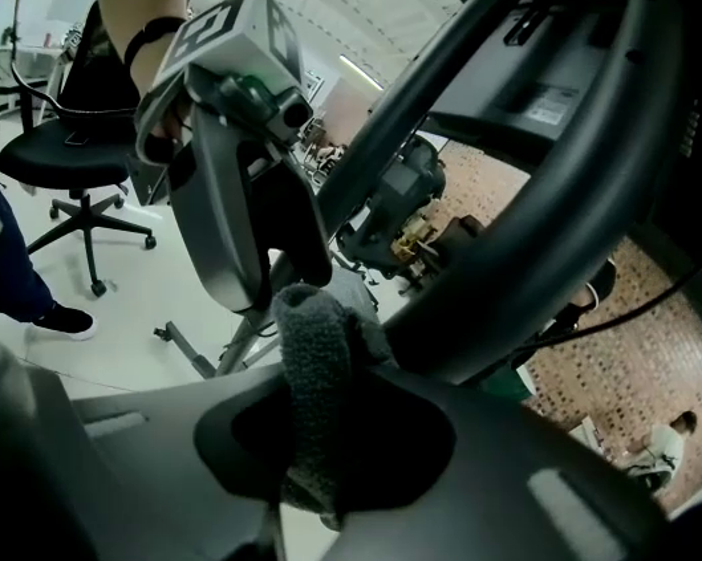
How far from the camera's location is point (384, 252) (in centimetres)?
122.0

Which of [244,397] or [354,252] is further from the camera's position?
[354,252]

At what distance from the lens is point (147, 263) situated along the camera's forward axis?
2.241 feet

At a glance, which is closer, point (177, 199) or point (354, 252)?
point (177, 199)

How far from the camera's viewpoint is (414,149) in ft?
3.08

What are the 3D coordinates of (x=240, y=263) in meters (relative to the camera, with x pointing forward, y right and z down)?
(0.065, -0.039, -0.006)

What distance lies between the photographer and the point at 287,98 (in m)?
0.09

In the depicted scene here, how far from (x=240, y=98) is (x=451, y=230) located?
107.65 inches

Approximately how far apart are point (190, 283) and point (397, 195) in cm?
117.6

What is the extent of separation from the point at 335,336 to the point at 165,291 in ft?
3.32

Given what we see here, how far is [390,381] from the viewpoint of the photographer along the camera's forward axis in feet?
0.26

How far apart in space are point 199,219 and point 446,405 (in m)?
0.11

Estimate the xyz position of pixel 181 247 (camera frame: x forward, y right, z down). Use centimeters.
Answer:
(87.6, -93.4, -16.5)

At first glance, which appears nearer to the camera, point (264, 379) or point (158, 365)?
point (264, 379)

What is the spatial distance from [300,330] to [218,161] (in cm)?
7.5

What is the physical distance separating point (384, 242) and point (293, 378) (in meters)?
1.18

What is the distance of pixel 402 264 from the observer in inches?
53.88

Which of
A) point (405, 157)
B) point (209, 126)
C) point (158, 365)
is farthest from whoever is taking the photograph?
point (405, 157)

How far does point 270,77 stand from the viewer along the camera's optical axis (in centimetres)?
8.0

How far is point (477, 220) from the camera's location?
2246 millimetres

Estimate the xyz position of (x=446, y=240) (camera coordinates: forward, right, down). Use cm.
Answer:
(237.2, 119.9, -47.7)

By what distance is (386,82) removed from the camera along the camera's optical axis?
3.26m

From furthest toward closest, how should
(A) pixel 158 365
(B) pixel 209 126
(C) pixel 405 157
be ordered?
1. (C) pixel 405 157
2. (A) pixel 158 365
3. (B) pixel 209 126
